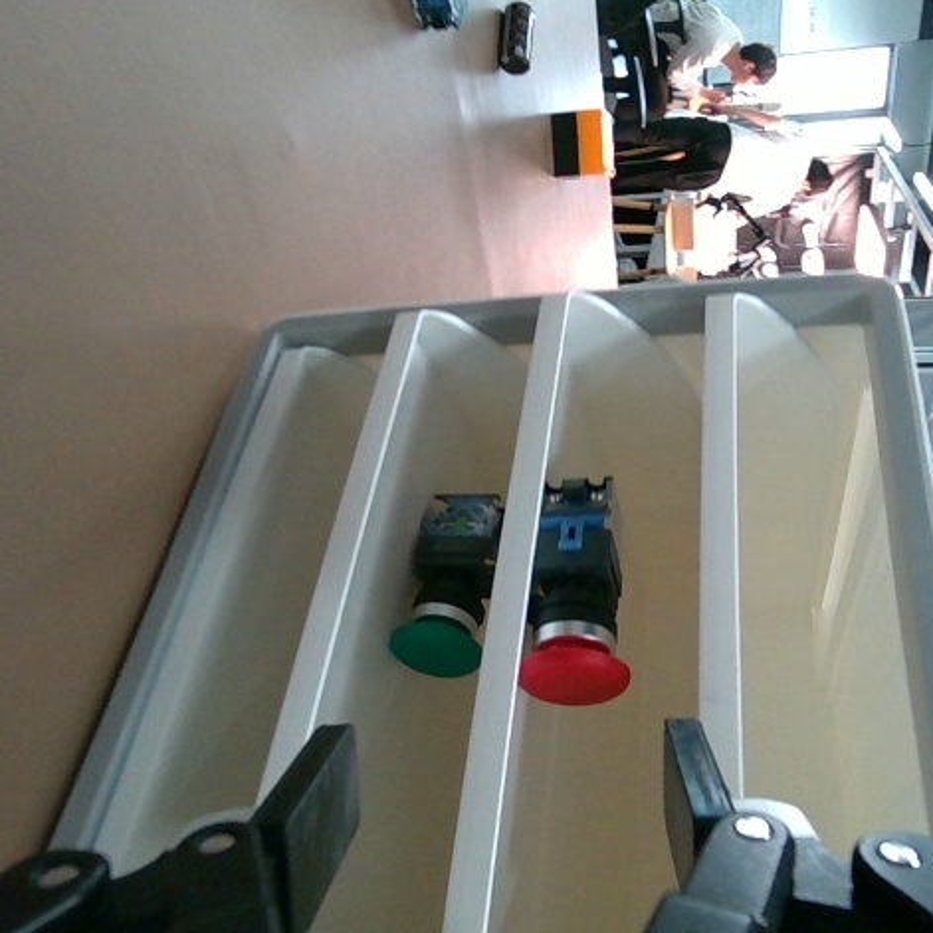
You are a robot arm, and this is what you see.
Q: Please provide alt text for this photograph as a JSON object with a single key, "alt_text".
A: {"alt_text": "A gripper above a divided grey tray holding a green push button and a red push button, with people in the background."}
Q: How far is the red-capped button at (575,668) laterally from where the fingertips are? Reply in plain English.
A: 1.5 cm to the right, roughly.
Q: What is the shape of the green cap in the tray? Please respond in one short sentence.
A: The green cap is round and slightly domed, resembling a mushroom cap.
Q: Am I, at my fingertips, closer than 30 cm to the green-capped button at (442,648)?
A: Yes
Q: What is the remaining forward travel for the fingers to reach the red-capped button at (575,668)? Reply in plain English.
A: Roughly 8.1 cm.
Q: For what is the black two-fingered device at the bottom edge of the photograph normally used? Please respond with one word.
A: Grasping
